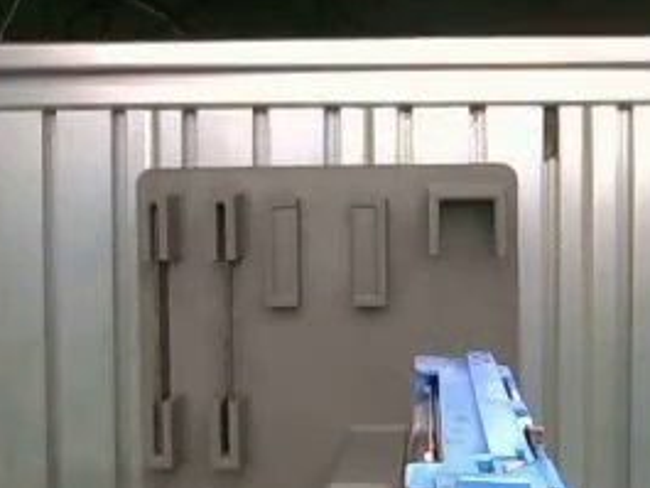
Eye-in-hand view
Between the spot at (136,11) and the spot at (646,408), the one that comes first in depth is the spot at (646,408).
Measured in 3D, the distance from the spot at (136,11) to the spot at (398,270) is 100.5 centimeters.
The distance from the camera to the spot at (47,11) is 143.2 centimeters.
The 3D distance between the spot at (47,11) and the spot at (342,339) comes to 106.6 centimeters.
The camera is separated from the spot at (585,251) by 51.9 centimeters.
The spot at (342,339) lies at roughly 52.7 centimeters from the camera.
